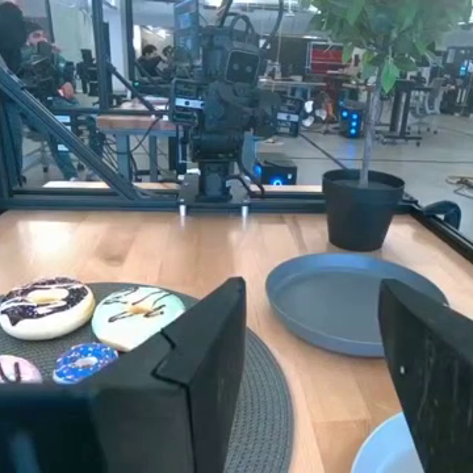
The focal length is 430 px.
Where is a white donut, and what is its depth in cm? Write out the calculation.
Location: (141, 309)
Opposite edges: (97, 338), (165, 291)
Span in pixels = √((165 - 97)² + (338 - 291)²) = 83 px
Physical span ≈ 7.9 cm
Distance = focal length × physical span / span in pixels = 430 × 7.9 / 83 = 40.9 cm
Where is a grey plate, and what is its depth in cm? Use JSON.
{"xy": [322, 287], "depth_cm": 50.0}
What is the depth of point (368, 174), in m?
0.640
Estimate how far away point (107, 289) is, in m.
0.474
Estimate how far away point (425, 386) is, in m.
0.081
